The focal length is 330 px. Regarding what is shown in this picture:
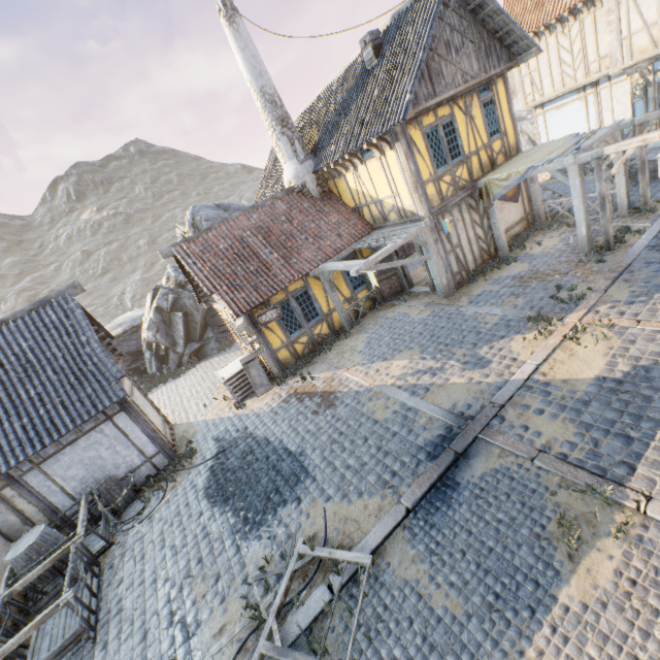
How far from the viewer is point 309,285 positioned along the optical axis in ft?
41.1

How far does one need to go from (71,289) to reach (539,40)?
22.3 meters

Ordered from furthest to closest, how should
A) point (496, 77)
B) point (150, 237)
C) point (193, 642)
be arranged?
1. point (150, 237)
2. point (496, 77)
3. point (193, 642)

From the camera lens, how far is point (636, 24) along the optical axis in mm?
12102

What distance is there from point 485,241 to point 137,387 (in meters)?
14.0

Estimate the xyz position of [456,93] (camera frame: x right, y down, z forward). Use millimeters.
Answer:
(3999, -7491, 10445)

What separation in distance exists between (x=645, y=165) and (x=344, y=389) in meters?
11.6

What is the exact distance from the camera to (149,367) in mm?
20188

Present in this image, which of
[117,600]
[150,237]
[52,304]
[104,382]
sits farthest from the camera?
[150,237]

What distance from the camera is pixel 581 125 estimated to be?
1652 centimetres

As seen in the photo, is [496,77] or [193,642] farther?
[496,77]

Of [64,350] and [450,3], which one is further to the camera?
[450,3]

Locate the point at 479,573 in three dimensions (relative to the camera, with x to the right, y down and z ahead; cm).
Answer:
(209, 342, 463)

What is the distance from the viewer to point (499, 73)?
11672mm

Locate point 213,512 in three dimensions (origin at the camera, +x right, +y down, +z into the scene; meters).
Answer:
(-2.80, 4.39, 7.96)

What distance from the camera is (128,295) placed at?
49500 mm

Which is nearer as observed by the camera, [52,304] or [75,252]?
[52,304]

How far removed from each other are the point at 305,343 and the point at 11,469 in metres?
8.95

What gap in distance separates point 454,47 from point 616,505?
41.1 feet

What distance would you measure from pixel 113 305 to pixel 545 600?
54484 mm

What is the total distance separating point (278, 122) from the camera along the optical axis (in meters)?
12.9

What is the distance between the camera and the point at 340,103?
12797mm

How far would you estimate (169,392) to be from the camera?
16594 mm
